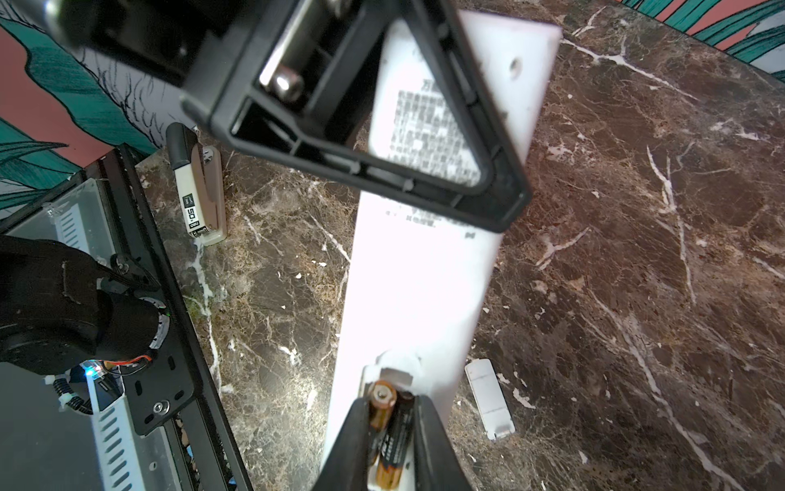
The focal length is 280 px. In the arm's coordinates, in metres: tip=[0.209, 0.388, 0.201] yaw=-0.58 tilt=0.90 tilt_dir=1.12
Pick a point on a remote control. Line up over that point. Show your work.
Remote control: at (424, 289)
Where the gripper would land: (386, 411)
Gap right in the picture ≈ 0.015 m
Gap up in the picture ≈ 0.035 m
Picture right, in the arm's axes = (cos(yaw), sin(yaw)) = (cos(-0.58), sin(-0.58)) = (0.836, -0.548)
Picture up, in the arm's axes = (-sin(yaw), cos(yaw)) = (0.548, 0.836)
Move = gap right × picture right + gap up × picture up = 0.015 × (0.836, -0.548) + 0.035 × (0.548, 0.836) = (0.032, 0.021) m
Target = tip + move = (0.209, 0.388) + (0.032, 0.021) = (0.241, 0.409) m
Distance to move = √(0.032² + 0.021²) = 0.038 m
Lined up before the move (within 0.02 m)? 0.038 ≥ 0.02, so no
